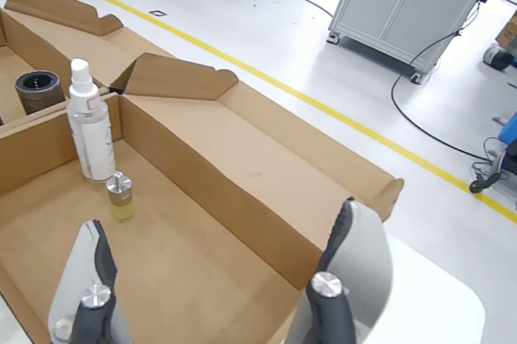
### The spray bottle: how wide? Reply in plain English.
I'd estimate 1.6 inches.

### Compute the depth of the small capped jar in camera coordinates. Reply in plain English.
Roughly 12.2 inches from the viewpoint.

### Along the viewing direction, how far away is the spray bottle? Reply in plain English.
12.0 inches.

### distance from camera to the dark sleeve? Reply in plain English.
Approximately 13.4 inches.

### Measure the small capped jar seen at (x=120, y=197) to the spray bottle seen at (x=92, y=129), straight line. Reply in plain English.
~3.0 inches

